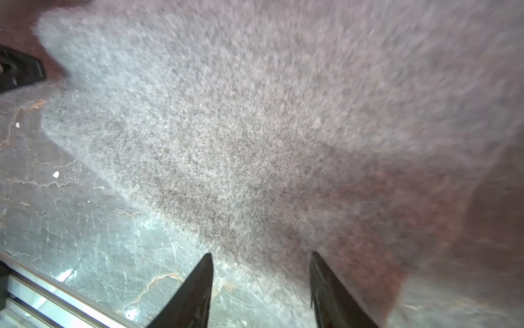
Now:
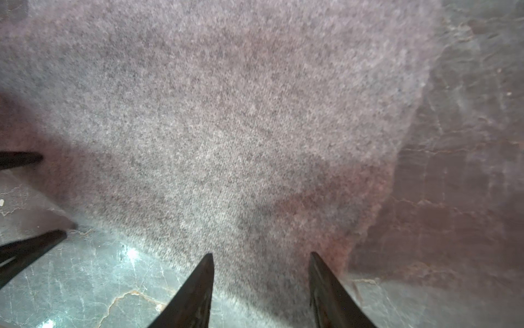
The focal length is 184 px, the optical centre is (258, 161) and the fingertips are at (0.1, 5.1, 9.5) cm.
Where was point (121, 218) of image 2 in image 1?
[177, 213]
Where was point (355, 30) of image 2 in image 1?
[447, 52]
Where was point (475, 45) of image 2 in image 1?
out of view
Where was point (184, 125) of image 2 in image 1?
[243, 130]
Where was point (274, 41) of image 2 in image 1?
[350, 55]
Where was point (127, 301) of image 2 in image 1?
[166, 282]
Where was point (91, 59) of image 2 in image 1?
[158, 53]
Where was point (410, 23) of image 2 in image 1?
[515, 51]
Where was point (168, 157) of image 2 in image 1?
[225, 159]
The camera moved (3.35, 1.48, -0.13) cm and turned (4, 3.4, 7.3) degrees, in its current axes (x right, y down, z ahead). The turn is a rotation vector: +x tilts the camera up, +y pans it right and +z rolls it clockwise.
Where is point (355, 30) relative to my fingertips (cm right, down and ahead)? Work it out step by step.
Same point in image 1: (447, 52)
Lens distortion: small
Without the rotation = (447, 52) rotated by (-4, -3.4, -7.3) degrees = (406, 54)
Parallax in x = 406 − 355 = 51 px
Pixels from centre = 406 − 258 = 148 px
Depth = (focal length × move right − pixels from centre × move ahead) ÷ parallax = (184 × 3.35 − 148 × (-0.13)) ÷ 51 = (616.4 − (-19.24)) ÷ 51 = 635.64 ÷ 51 = 12.5 cm
Right of the camera ≈ 6.6 cm
Down from the camera ≈ -8.4 cm
Offset = (right, down, depth) − fingertips = (6.6, -8.4, 12.5) − (0.1, 5.1, 9.5) = (6.5, -13.5, 3.0) cm
Between the fingers? no
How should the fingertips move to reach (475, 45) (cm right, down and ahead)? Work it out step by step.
Same point in image 1: out of view, so can't triangulate
Depth ≈ 11.5 cm
Right of the camera ≈ 13.6 cm
Down from the camera ≈ -6.8 cm
Offset = (right, down, depth) − fingertips = (13.6, -6.8, 11.5) − (0.1, 5.1, 9.5) = (13.5, -11.9, 2.0) cm
Between the fingers? no
